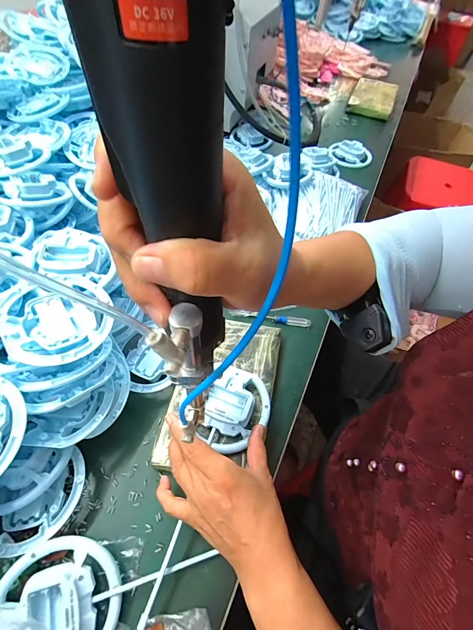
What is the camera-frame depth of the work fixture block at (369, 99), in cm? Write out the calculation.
Edge pixels: (351, 94), (394, 104)
True size across the view ≈ 13.0 cm
Size in pixels = √((394 − 351)² + (104 − 94)²) = 44 px
Focal length ≈ 310 px
Distance = focal length × true size / size in pixels = 310 × 13.0 / 44 = 91.6 cm
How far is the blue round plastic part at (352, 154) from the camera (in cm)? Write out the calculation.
Edge pixels: (329, 153), (371, 155)
True size across the view ≈ 10.2 cm
Size in pixels = √((371 − 329)² + (155 − 153)²) = 42 px
Distance = focal length × true size / size in pixels = 310 × 10.2 / 42 = 75.3 cm
